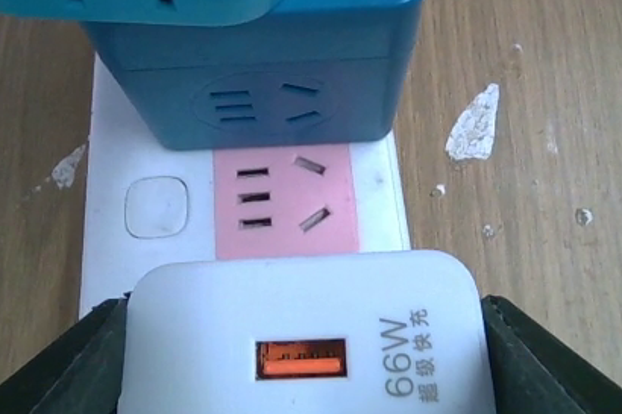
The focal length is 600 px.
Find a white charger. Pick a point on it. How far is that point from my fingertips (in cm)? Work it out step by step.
Where the fingertips would meet: pixel (308, 336), depth ≈ 9.5 cm
White charger: pixel (325, 366), depth ≈ 7.8 cm
Ahead = object depth - fingertip depth = 7.8 - 9.5 = -1.7 cm
Right of the fingertips ≈ 0.2 cm
Down from the fingertips ≈ -0.2 cm
Straight-line distance = sqrt(ahead^2 + right^2 + down^2) = sqrt((-1.7)^2 + 0.2^2 + (-0.2)^2) = 1.7 cm
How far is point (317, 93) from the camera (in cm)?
12.3
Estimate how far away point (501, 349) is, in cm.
7.6
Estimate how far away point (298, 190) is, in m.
0.147
